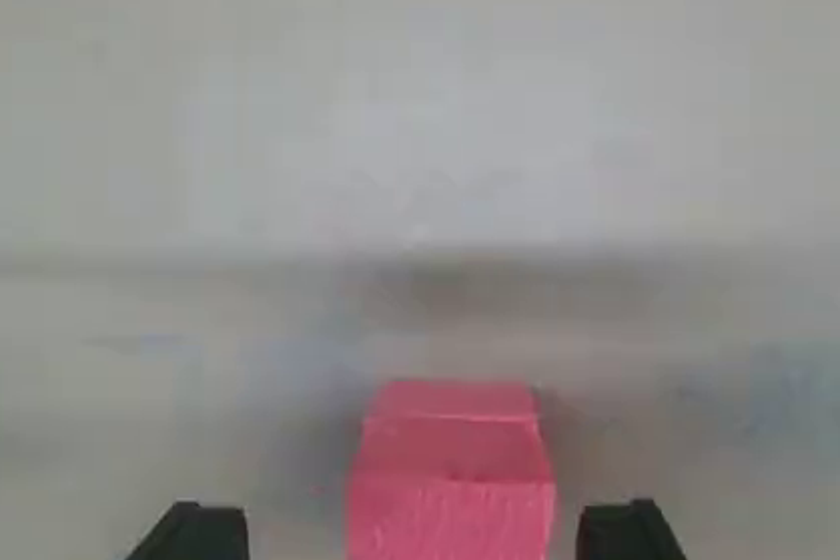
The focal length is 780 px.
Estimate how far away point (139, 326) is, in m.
0.340
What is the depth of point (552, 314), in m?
0.338
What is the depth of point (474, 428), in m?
0.276
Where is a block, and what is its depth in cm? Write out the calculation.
Pixel: (450, 506)
Opposite edges: (348, 522), (548, 535)
Apparent span = √((548 − 348)² + (535 − 522)²) = 200 px
Physical span ≈ 5.7 cm
Distance = focal length × physical span ÷ apparent span = 780 × 5.7 ÷ 200 = 22.2 cm
